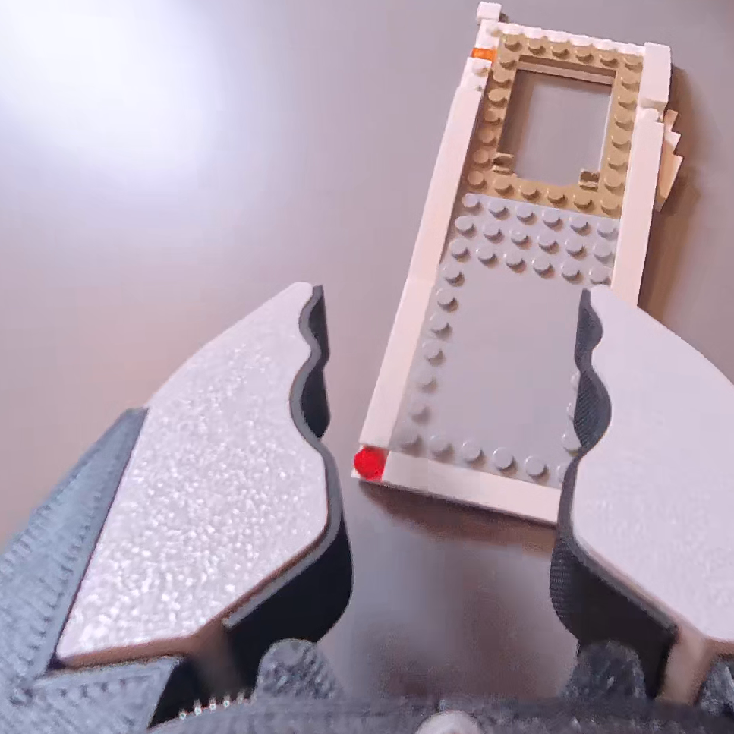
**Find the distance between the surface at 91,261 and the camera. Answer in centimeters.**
19.5 cm

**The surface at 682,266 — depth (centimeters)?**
16.8 cm

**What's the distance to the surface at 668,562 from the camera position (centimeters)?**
6.7 cm

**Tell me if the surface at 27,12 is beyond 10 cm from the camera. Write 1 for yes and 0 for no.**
1

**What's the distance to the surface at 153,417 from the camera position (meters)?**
0.095 m

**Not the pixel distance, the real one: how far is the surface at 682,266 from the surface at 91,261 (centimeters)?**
17.6 cm

